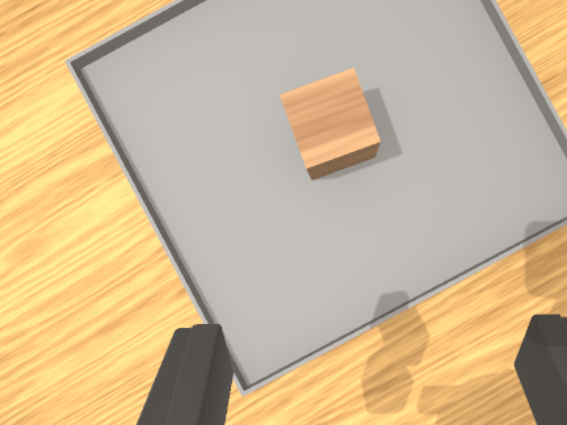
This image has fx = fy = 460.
Q1. distance from fingertips to the tray located at 358,223 (cm)? Roughly is fine.
A1. It measures 15 cm.

Q2. Report fingertip-to-block located at 331,123 range. I need it in cm. Roughly is fine.
A2. 14 cm away.

Q3. How far must I push the gripper forward so the fingertips line up with point 400,239 (cm)? Roughly is fine.
A3. About 13 cm.

